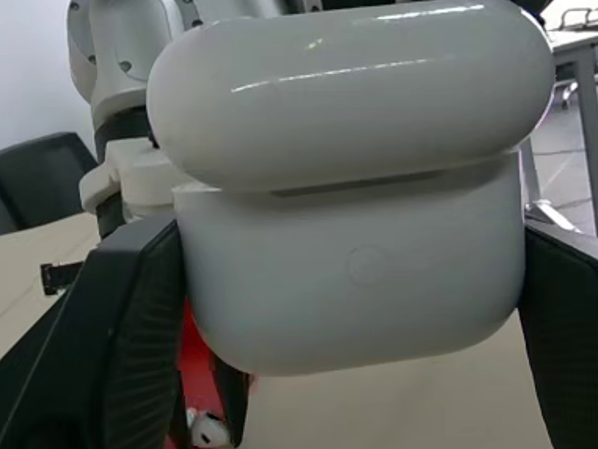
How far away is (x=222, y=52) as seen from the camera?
76 mm

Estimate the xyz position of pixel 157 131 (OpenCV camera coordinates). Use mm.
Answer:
(-18, -12, 81)

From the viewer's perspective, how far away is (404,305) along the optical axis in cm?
8.5

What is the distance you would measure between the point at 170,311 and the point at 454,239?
4.0 centimetres

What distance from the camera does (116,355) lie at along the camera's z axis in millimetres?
65

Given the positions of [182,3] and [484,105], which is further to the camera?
[182,3]

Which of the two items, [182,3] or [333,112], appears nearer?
[333,112]

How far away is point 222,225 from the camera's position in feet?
0.281

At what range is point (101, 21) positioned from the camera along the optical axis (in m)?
0.259

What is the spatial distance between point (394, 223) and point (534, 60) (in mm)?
28

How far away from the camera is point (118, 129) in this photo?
0.823 feet

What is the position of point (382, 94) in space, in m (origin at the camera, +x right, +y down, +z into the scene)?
(0.010, -0.016, 0.074)

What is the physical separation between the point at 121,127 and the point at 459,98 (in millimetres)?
200

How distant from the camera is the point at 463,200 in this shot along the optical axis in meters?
0.084

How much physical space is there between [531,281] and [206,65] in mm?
56

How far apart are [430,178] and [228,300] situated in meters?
0.032

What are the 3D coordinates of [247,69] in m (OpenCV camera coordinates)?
(-0.006, -0.019, 0.074)

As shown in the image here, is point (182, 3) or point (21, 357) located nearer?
point (21, 357)

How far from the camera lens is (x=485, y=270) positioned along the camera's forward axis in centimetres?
8.5

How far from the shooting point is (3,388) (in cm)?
6.4
